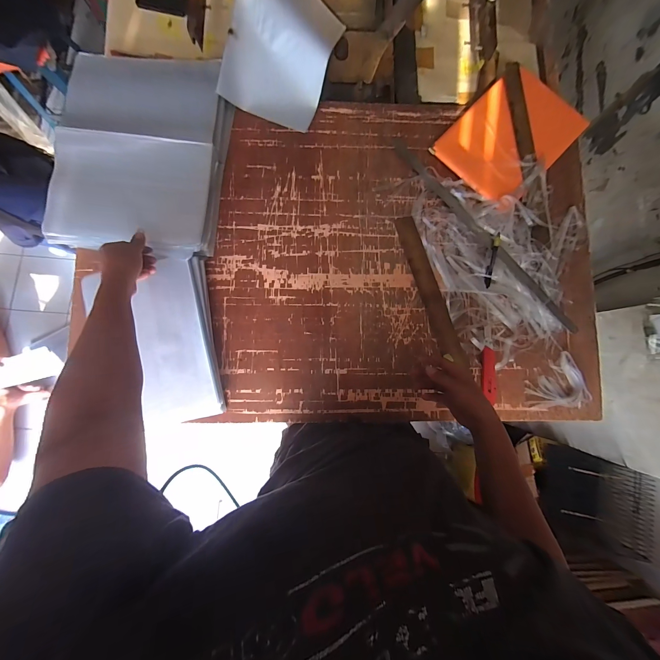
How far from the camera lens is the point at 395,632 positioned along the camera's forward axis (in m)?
0.158

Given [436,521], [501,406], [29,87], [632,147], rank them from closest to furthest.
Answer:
[436,521]
[501,406]
[632,147]
[29,87]

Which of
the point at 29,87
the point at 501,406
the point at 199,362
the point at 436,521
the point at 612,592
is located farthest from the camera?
the point at 29,87

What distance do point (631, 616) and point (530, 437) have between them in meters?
0.490

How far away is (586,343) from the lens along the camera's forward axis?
2.165ft

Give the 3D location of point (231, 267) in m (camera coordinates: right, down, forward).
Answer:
(-0.229, -0.146, 0.649)

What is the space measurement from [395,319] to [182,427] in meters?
0.524

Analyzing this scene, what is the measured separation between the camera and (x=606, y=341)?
34.23 inches

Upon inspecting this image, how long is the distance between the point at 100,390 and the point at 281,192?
550mm

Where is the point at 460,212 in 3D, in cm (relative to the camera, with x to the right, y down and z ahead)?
(31.1, -28.1, 66.5)

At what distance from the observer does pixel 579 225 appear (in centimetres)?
68.3

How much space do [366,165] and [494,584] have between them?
76.5 centimetres

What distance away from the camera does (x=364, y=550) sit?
21.1cm

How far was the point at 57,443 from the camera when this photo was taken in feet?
0.910

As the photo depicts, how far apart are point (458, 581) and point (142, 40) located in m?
1.219

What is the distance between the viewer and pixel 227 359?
629 millimetres

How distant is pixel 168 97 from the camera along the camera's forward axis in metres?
0.634

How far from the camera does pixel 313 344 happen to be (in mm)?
635

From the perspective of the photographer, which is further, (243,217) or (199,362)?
(243,217)

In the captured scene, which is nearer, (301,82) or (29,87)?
(301,82)

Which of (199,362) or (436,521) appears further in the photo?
(199,362)

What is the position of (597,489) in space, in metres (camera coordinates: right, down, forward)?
(0.858, 0.512, 0.894)

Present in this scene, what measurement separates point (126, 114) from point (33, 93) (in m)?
1.562
